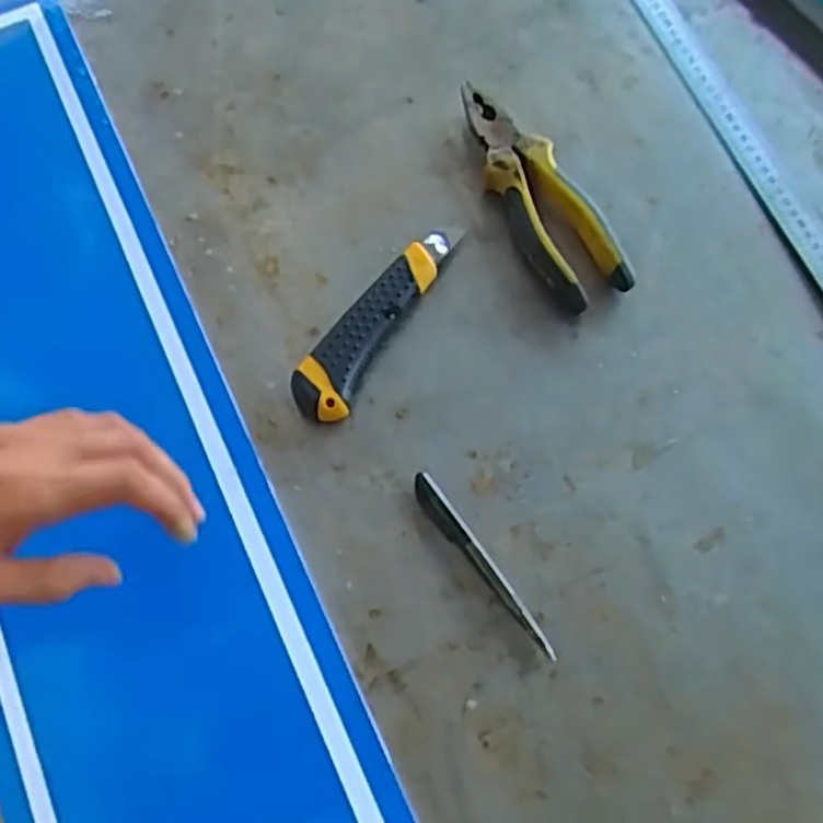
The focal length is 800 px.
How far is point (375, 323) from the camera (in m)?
0.52
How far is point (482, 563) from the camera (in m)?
0.47
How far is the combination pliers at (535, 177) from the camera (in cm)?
55.8
